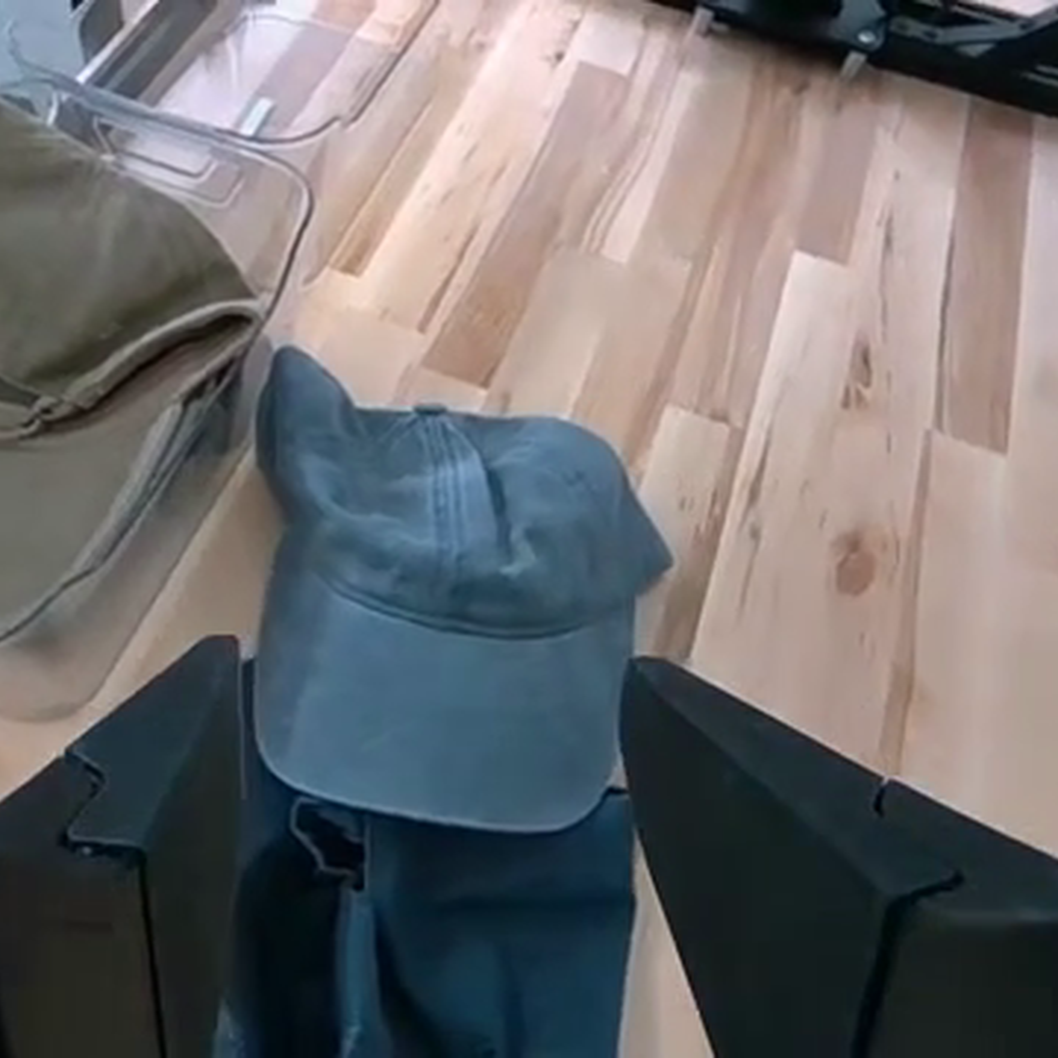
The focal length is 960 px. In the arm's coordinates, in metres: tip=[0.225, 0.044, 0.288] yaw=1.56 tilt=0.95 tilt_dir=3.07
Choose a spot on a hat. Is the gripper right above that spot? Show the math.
Hat: pixel (468, 553)
Going straight down, the gripper lands at: (378, 1016)
Gap right in the picture ≈ 0.034 m
Gap up in the picture ≈ 0.168 m
Picture right, in the arm's axes = (cos(yaw), sin(yaw)) = (cos(1.56), sin(1.56)) = (0.011, 1.000)
Picture up, in the arm's axes = (-sin(yaw), cos(yaw)) = (-1.000, 0.011)
Move = gap right × picture right + gap up × picture up = 0.034 × (0.011, 1.000) + 0.168 × (-1.000, 0.011) = (-0.168, 0.036) m
Target = tip + move = (0.225, 0.044) + (-0.168, 0.036) = (0.057, 0.080) m
Distance to move = √((-0.168)² + 0.036²) = 0.172 m
Lined up (within 0.02 m)? 0.172 ≥ 0.02, so no
